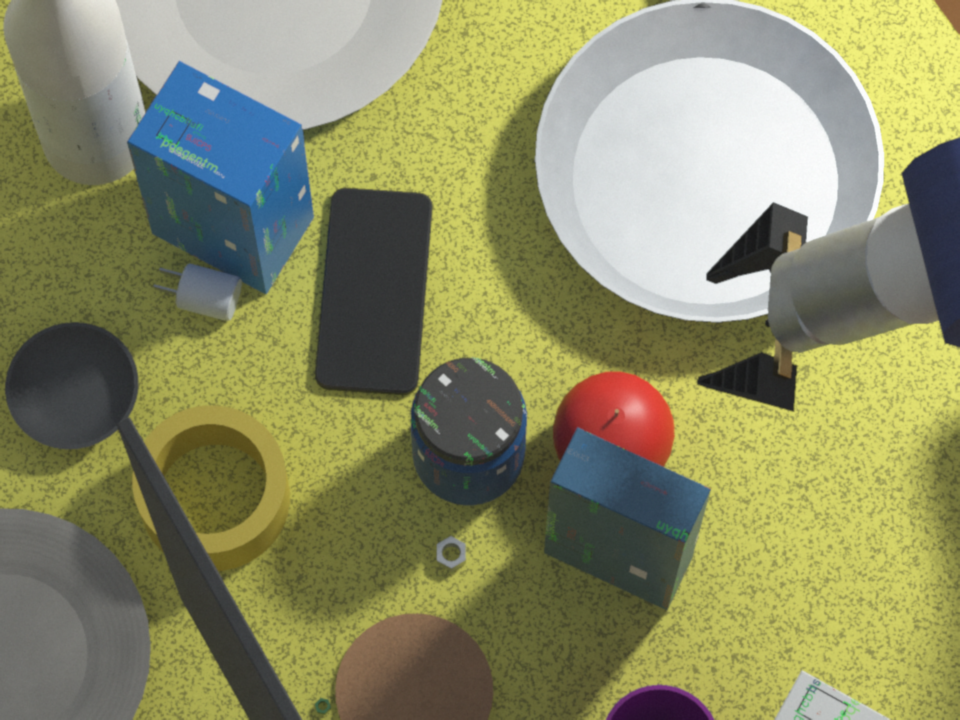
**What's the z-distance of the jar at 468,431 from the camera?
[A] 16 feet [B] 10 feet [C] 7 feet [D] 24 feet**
C

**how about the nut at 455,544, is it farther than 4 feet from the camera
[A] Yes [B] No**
A

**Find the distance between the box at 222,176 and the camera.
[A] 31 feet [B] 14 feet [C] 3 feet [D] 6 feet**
D

